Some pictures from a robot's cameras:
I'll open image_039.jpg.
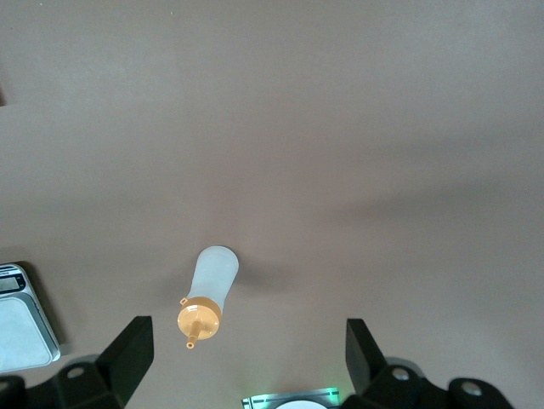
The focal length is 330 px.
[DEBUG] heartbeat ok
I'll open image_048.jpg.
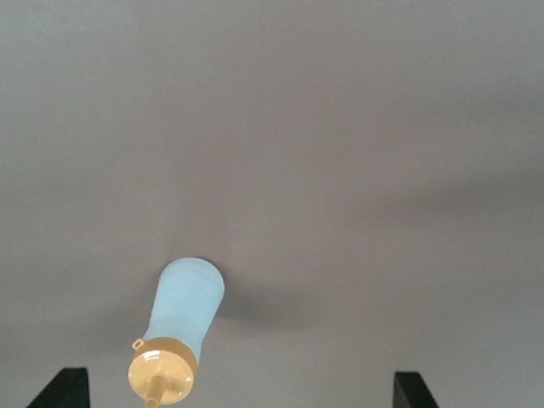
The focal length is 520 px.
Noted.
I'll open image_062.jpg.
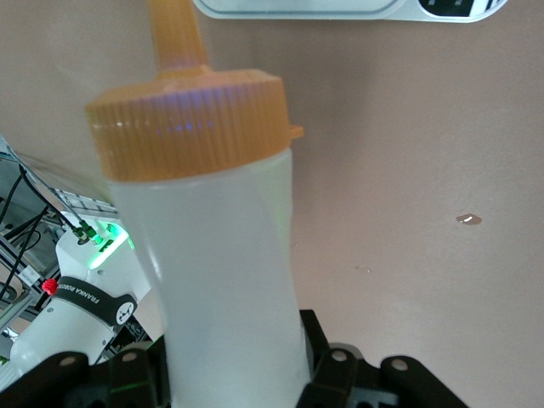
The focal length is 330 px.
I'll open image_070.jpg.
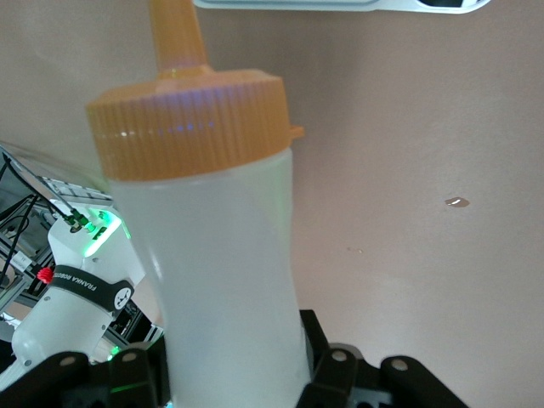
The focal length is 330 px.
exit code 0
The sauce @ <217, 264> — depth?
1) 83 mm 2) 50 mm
1)
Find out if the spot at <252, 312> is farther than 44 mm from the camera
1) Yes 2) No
1)
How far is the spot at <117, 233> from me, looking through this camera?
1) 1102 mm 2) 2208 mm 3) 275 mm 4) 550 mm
4)
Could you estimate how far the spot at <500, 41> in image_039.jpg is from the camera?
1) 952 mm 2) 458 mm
2)
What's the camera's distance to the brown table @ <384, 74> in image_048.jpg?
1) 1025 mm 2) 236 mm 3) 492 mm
3)
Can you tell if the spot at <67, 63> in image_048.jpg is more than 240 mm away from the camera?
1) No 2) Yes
2)
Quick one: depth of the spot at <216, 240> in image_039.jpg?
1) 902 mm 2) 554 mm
2)
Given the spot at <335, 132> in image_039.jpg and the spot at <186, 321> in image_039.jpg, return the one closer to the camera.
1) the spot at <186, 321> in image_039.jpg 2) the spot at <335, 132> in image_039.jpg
1)
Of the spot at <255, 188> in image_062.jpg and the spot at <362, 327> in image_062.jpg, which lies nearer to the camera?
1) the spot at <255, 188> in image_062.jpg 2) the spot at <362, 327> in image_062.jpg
1)
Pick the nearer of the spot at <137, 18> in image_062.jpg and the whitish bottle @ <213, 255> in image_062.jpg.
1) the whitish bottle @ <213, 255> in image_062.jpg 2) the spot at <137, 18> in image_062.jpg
1)
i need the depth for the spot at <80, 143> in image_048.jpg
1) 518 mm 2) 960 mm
1)
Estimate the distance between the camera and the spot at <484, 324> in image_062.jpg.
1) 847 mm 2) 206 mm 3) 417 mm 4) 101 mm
3)
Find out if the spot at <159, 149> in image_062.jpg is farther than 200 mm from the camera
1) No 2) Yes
1)
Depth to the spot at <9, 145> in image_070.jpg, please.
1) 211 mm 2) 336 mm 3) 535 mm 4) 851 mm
3)
